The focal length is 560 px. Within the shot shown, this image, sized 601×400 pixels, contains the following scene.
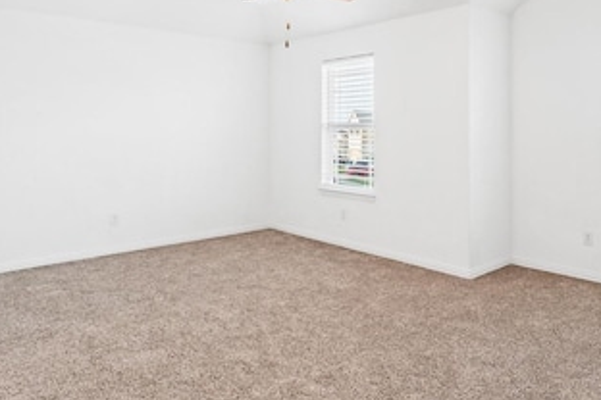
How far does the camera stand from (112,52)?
19.4 ft

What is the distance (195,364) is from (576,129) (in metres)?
3.36

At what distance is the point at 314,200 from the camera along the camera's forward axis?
21.4 feet

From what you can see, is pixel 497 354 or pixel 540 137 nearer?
pixel 497 354

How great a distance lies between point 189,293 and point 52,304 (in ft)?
3.07

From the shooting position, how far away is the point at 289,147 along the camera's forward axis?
6872 millimetres

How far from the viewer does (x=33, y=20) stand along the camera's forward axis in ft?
17.9

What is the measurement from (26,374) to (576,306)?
3.41 m

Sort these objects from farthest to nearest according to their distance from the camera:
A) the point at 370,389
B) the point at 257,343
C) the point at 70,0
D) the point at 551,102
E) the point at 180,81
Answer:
the point at 180,81 → the point at 70,0 → the point at 551,102 → the point at 257,343 → the point at 370,389

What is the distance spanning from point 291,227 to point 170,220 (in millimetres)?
1355

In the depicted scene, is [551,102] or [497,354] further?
[551,102]

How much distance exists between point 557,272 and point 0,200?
4913mm

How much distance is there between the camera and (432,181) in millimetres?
5037

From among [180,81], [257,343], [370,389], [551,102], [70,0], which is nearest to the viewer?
[370,389]

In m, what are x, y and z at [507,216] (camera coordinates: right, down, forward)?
(1.91, 0.15, 5.02)

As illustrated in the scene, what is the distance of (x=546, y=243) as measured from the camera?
4.77 m

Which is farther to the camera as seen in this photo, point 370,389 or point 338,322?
point 338,322

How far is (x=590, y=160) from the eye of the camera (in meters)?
4.33

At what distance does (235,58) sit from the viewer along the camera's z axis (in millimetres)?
6772

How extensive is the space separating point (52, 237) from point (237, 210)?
6.45ft

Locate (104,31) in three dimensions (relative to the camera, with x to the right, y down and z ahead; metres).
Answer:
(-1.91, -1.71, 5.84)

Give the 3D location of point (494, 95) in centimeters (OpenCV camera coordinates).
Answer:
(173, -93, 477)

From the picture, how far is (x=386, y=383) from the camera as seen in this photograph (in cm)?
297
